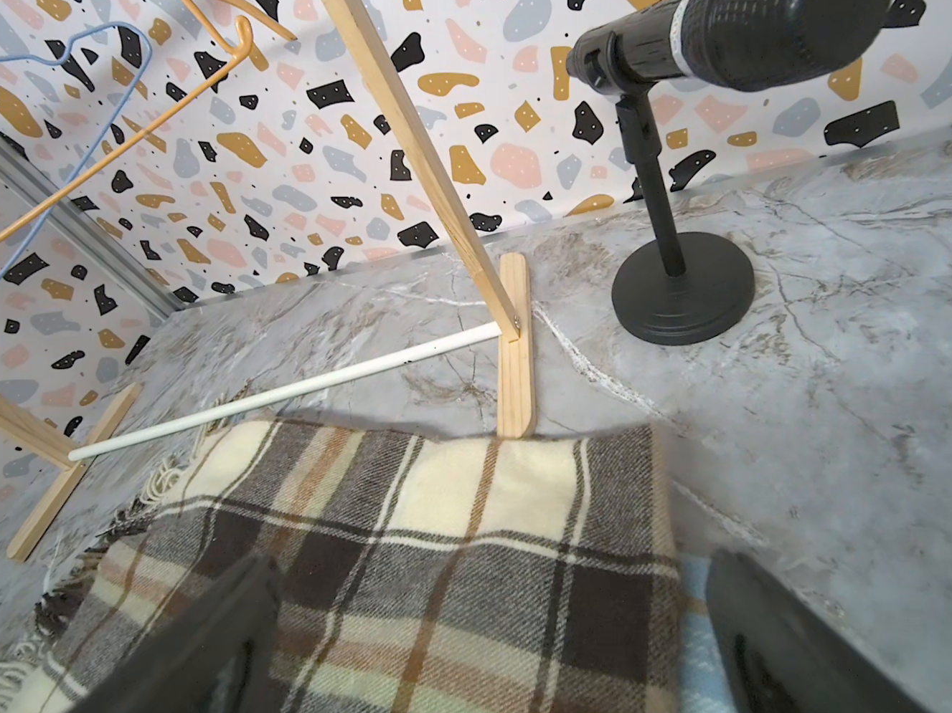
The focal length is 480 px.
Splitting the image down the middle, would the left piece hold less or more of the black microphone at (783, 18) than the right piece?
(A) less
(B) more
(A)
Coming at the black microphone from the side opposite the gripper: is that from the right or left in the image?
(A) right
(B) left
(A)
